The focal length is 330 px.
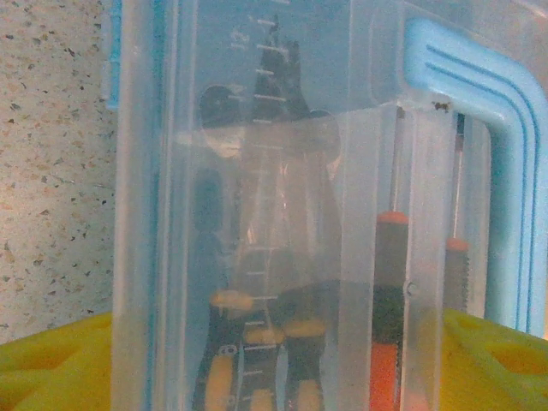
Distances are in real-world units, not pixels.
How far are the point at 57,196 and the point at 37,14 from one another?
0.271ft

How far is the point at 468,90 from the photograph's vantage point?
9.5 centimetres

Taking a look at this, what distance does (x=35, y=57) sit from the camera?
15.0 centimetres

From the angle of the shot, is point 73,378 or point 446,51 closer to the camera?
point 73,378

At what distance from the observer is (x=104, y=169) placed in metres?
0.163

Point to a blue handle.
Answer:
(467, 111)

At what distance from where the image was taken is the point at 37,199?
0.150 m

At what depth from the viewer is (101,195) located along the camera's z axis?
163 millimetres

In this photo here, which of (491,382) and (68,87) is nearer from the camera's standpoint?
(491,382)

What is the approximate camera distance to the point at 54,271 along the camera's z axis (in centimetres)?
15.4

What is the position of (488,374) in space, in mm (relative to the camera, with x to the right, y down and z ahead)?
(41, 32, 62)

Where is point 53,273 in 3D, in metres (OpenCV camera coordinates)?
(-0.103, 0.032, 0.154)

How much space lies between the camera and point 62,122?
15.5cm

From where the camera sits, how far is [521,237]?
10.5 centimetres

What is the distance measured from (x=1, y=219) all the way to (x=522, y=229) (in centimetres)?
20.3

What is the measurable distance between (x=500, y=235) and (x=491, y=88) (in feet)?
0.146

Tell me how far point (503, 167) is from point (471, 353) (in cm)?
6.4

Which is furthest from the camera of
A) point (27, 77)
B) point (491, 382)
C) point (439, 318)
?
point (27, 77)
